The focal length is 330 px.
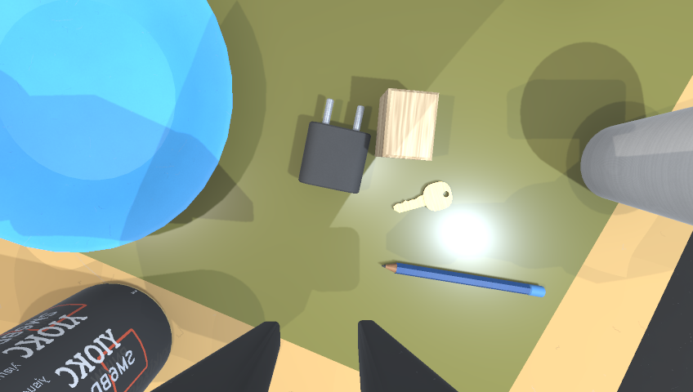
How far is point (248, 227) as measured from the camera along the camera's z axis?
214 mm

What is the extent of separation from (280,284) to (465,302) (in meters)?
0.129

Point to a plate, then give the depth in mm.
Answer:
(107, 118), 197 mm

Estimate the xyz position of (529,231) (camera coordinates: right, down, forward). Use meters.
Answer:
(0.125, 0.024, 0.224)

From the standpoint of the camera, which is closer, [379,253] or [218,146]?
[218,146]

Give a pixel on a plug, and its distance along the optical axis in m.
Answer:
(335, 153), 0.192 m

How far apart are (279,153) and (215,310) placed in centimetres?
11.5

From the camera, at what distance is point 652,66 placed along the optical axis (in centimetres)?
21.4

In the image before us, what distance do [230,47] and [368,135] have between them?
0.330 feet

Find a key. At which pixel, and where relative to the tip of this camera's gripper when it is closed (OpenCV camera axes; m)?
[428, 198], offset (0.064, -0.049, 0.095)

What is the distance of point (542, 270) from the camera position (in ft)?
0.748

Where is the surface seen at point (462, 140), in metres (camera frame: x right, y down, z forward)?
(0.076, -0.037, 0.214)

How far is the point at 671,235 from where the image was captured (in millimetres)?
230

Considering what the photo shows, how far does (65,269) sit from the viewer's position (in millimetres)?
212

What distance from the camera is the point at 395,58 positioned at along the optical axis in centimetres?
20.5

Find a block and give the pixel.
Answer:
(406,124)

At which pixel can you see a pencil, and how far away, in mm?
(466, 279), 218 mm

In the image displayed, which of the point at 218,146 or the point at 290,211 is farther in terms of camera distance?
the point at 290,211

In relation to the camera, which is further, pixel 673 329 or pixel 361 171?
pixel 673 329

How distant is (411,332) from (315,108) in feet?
0.547

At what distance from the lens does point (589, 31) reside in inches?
8.22

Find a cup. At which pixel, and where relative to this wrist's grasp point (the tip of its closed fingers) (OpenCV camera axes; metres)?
(645, 164), offset (0.164, -0.067, 0.049)

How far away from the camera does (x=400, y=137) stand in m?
0.177
